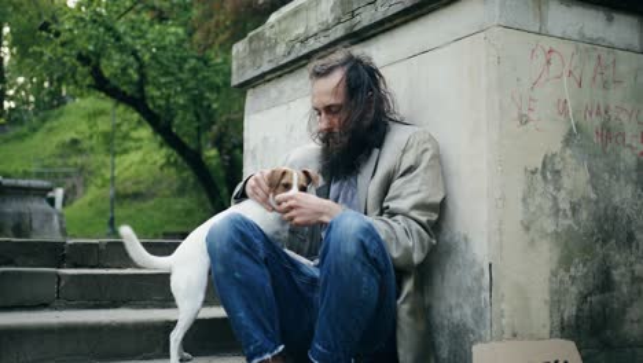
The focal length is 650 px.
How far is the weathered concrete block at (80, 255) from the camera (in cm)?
498.4
